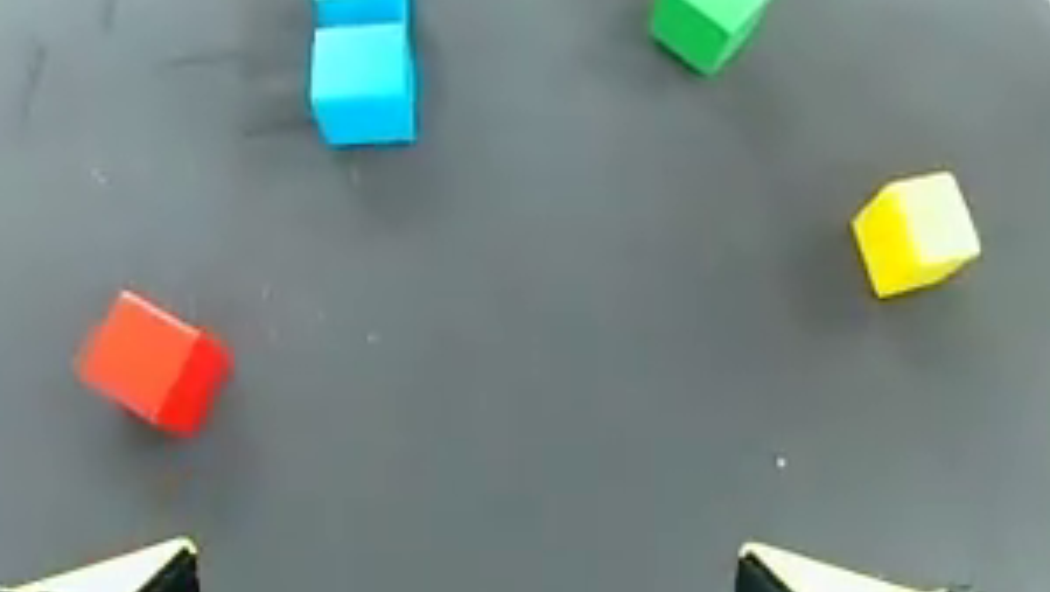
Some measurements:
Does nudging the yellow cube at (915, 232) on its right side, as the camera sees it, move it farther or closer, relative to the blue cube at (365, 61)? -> closer
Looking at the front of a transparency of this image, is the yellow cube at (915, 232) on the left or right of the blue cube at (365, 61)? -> right
